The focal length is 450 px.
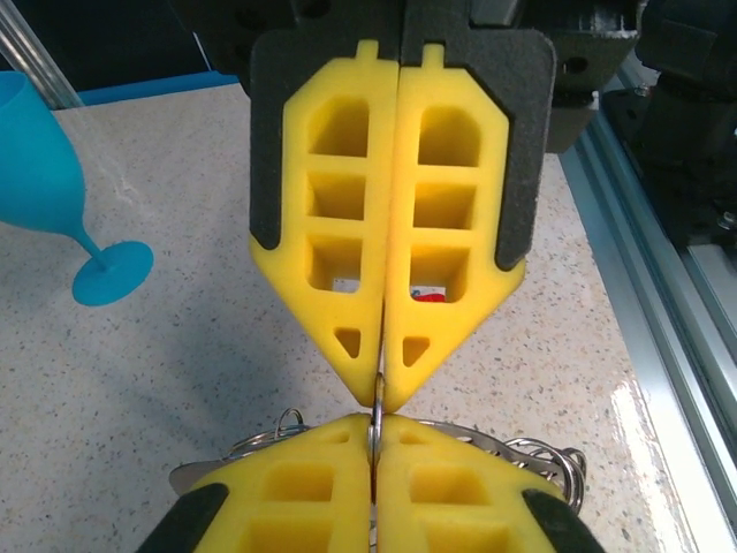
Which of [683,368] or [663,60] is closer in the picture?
[683,368]

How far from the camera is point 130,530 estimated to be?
0.259 metres

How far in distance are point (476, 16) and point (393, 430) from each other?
73 mm

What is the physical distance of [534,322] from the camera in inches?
11.89

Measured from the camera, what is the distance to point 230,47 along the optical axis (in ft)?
0.347

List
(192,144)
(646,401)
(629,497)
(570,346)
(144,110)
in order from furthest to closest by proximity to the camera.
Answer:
(144,110) > (192,144) > (570,346) > (646,401) > (629,497)

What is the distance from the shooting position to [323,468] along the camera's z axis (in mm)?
71

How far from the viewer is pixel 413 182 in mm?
78

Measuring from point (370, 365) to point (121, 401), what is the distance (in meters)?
0.301

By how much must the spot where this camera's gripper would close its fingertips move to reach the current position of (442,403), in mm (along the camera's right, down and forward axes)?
(45, 45, 184)

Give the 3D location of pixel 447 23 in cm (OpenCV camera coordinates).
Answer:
(1.3, -4.2, 7.4)

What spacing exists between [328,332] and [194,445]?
24.9 cm

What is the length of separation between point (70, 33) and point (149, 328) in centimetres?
54.2

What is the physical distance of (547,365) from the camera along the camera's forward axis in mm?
281

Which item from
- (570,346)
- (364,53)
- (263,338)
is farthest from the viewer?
(263,338)

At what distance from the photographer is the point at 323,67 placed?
7.7cm

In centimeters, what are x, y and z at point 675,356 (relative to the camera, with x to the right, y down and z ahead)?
(19.5, 5.1, 28.1)

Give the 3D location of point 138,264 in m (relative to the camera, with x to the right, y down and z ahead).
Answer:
(-0.208, -0.010, 0.403)

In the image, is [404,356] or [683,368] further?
[683,368]

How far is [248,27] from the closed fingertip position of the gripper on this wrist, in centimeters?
9.4

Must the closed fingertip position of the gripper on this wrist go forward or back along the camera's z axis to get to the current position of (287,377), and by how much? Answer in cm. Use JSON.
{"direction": "forward", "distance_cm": 21.4}

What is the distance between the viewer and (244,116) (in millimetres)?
546

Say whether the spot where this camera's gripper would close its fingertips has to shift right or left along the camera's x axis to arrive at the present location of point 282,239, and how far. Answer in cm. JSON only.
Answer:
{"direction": "left", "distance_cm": 1.7}

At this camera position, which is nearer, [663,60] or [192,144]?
[663,60]

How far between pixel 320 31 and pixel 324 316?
0.164ft

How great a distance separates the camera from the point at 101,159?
54.1 centimetres
